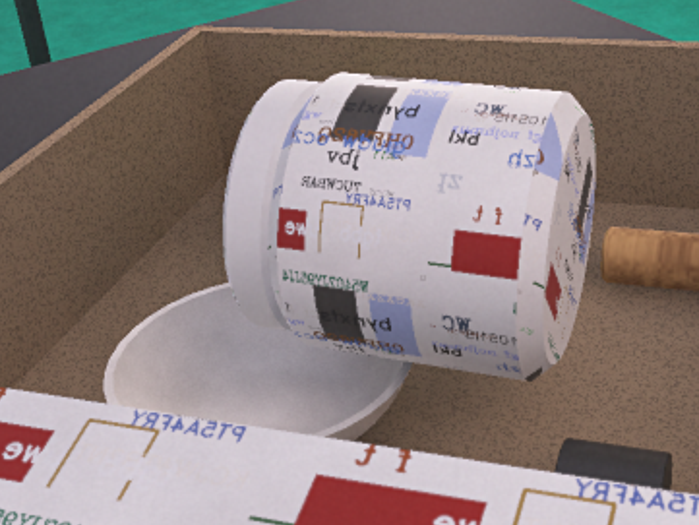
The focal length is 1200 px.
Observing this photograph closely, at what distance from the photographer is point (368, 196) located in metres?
0.333

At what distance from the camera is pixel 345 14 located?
787mm

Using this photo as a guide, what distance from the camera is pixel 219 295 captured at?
436mm

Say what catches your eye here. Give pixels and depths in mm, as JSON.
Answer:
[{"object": "cylinder", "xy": [698, 262], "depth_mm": 440}, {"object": "jar", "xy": [413, 219], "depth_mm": 328}]

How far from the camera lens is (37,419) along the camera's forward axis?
0.913ft

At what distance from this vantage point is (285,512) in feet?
0.805

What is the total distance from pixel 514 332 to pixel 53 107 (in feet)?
1.440

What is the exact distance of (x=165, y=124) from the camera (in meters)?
0.530

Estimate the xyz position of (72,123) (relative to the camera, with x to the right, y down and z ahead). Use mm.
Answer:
(-108, -54, 471)

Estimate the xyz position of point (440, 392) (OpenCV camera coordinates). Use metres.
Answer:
(0.031, 0.045, 0.415)

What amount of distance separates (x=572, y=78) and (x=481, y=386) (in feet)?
0.502

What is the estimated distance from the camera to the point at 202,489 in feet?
0.833

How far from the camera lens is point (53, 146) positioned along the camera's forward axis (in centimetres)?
45.4
